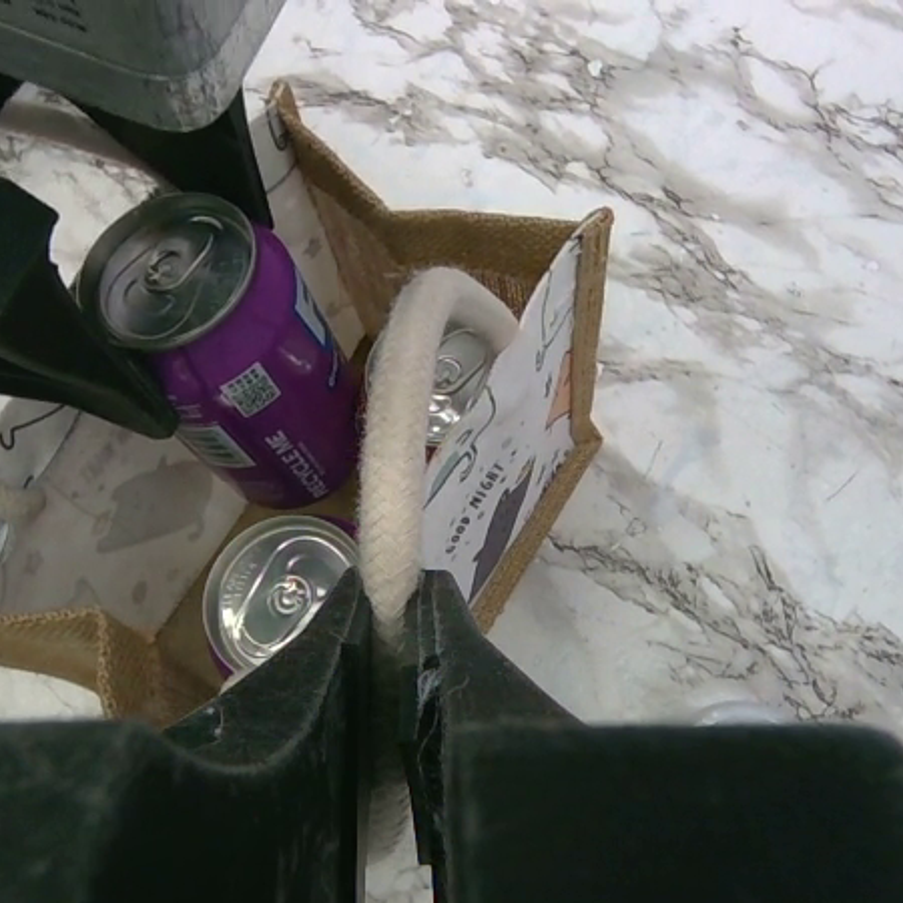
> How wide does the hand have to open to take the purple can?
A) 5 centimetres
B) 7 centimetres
A) 5 centimetres
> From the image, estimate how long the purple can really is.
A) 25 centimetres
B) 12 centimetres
B) 12 centimetres
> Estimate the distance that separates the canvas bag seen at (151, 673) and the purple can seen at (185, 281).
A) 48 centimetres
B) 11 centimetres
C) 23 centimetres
B) 11 centimetres
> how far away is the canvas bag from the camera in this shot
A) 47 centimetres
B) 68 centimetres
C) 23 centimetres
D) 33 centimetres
C) 23 centimetres
